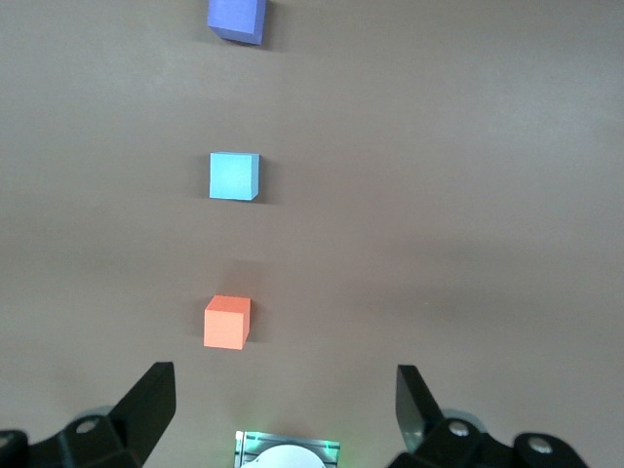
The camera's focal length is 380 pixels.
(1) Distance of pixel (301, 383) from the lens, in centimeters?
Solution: 67.4 centimeters
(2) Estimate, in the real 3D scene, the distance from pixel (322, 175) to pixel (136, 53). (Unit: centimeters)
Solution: 32.1 centimeters
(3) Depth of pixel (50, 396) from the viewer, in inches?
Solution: 27.1 inches
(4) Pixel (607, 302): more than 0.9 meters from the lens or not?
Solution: No
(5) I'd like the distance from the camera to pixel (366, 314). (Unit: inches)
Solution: 25.1 inches
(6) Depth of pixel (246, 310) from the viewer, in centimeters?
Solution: 60.0 centimeters
